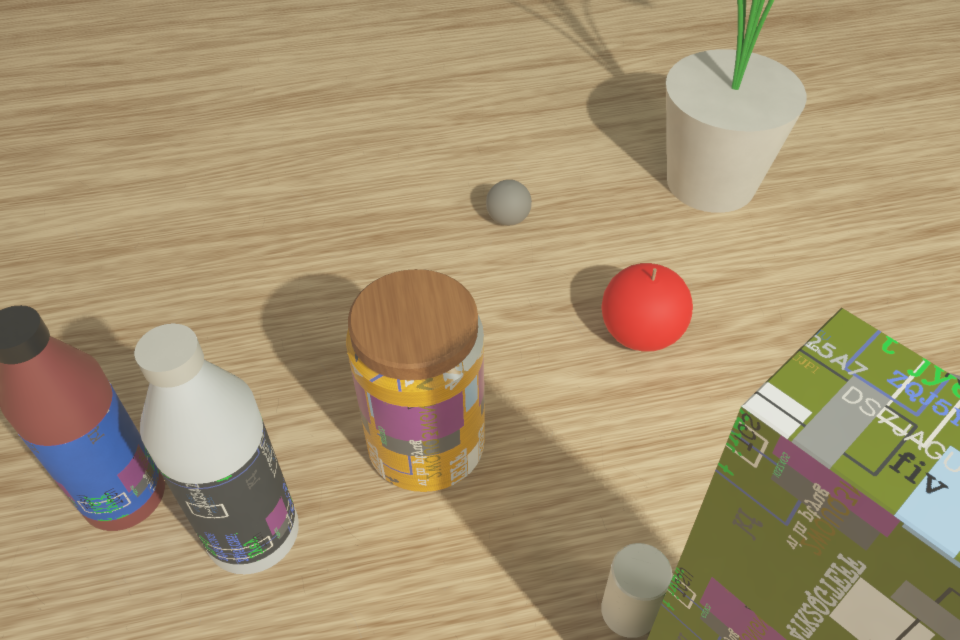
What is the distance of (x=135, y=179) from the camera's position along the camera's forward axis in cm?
79.8

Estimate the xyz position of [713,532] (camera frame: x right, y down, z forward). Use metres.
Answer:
(0.085, 0.077, 0.312)

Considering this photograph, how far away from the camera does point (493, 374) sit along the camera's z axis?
0.651 meters

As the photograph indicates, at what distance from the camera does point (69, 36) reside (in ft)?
3.129

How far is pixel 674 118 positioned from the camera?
0.710 metres

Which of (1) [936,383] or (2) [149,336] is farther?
(2) [149,336]

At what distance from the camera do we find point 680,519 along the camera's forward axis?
573mm

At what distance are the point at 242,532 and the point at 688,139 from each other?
46.2 centimetres

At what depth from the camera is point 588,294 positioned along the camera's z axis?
70.2 centimetres

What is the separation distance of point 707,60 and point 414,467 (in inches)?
17.18

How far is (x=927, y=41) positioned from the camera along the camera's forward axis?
934 millimetres

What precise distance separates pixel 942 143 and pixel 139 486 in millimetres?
768

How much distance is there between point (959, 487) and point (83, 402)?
432 millimetres

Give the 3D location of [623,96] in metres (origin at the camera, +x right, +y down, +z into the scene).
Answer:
(0.147, -0.228, 0.874)

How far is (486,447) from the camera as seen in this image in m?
0.610

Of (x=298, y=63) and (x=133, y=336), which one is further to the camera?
(x=298, y=63)

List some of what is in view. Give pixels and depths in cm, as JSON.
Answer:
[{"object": "jar", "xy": [419, 377], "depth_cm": 48.6}, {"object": "cylinder", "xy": [635, 589], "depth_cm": 48.1}]

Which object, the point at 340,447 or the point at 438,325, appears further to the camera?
the point at 340,447
